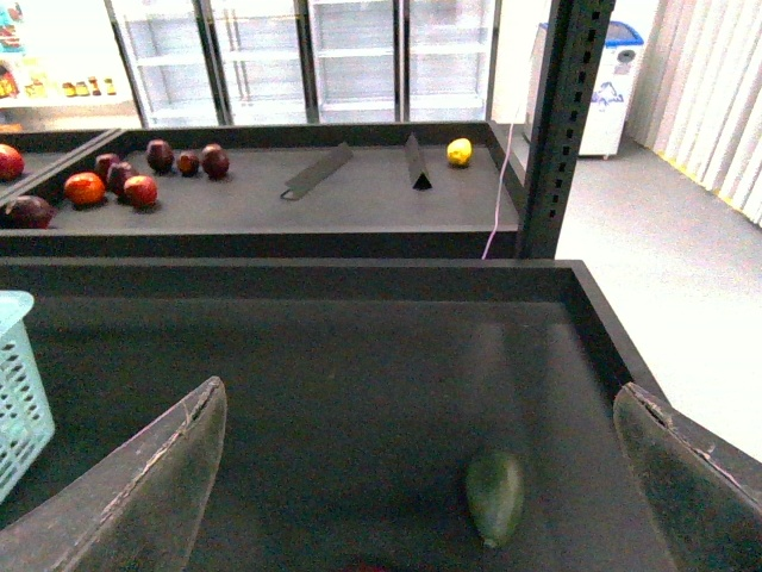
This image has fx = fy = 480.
Tell me the width of the avocado in the real world. [millimeters] -> approximately 55 millimetres
The avocado length? [millimeters] -> approximately 94 millimetres
